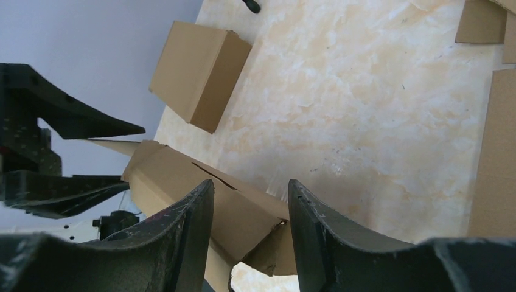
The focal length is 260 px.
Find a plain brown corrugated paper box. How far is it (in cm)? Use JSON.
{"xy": [251, 236], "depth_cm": 13.6}
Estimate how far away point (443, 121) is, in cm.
26.2
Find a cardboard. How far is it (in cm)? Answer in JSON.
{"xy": [205, 53], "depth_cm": 49.7}
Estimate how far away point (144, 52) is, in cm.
68.7
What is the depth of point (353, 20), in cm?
35.8
